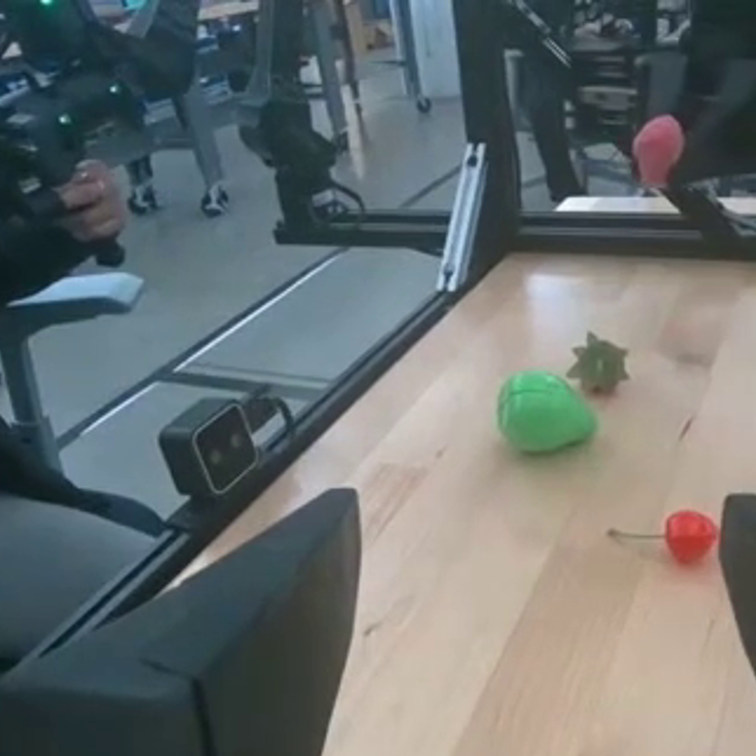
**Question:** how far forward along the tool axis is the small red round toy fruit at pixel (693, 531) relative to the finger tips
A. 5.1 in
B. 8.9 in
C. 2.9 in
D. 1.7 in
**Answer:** B

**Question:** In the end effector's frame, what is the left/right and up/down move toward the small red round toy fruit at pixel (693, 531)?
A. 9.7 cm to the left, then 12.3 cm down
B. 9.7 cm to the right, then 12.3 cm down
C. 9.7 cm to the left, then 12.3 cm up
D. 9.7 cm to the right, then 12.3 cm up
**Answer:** B

